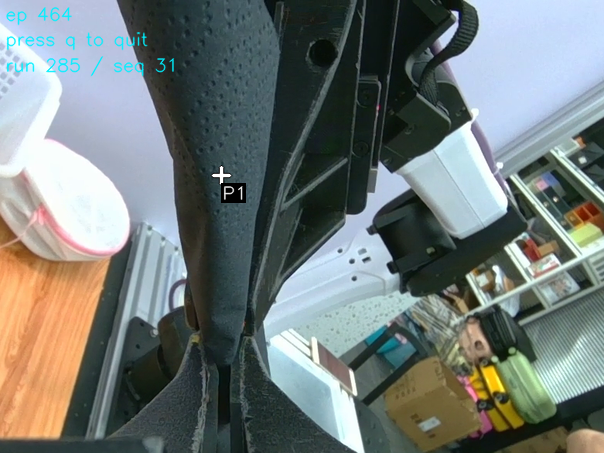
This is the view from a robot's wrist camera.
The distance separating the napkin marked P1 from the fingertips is 6 centimetres.
